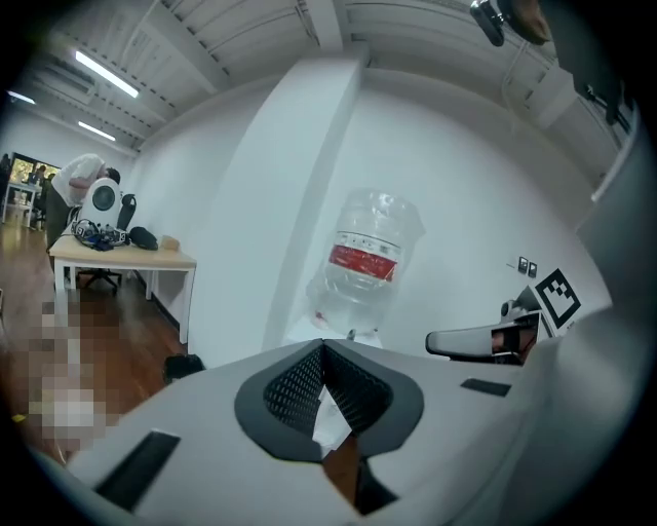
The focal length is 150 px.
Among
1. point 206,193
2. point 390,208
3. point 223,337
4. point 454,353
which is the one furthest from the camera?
point 206,193

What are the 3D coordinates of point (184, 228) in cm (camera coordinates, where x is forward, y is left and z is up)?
(115.6, 136.6, 31.4)

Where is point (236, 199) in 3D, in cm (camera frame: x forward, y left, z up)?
(66.4, 44.1, 30.1)

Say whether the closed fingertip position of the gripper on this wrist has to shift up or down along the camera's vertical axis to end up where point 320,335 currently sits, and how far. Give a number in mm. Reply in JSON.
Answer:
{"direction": "down", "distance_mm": 170}

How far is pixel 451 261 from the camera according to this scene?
0.697 meters

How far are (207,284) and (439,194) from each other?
1341mm

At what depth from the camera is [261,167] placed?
0.649 metres

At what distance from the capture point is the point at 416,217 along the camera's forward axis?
17.02 inches

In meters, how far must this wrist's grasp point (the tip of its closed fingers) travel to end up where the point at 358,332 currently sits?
0.392

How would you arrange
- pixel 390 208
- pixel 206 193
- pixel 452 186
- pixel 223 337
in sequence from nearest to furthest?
pixel 390 208
pixel 223 337
pixel 452 186
pixel 206 193

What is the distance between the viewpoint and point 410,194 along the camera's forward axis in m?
0.755

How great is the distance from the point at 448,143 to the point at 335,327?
50.66 inches

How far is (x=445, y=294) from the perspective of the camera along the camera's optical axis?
2.271ft

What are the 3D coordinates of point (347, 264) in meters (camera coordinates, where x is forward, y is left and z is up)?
(0.419, -0.056, -0.009)

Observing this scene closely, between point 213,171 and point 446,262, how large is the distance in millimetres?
1944

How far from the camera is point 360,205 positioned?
16.93 inches

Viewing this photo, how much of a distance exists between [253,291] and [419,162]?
1.130 meters

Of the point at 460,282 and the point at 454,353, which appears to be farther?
the point at 460,282

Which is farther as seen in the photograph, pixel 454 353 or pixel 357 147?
pixel 357 147

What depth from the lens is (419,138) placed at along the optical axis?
75.8cm

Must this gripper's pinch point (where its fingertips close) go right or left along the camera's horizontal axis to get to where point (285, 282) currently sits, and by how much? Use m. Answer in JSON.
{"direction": "left", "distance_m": 0.187}

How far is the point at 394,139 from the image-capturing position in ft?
2.576

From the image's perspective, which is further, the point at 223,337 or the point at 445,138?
the point at 445,138

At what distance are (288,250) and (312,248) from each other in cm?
22.9

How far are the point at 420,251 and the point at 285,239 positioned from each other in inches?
26.01

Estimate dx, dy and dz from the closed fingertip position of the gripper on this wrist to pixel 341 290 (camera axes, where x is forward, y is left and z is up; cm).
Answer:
(30.9, -3.1, -2.6)

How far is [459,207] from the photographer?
27.58 inches
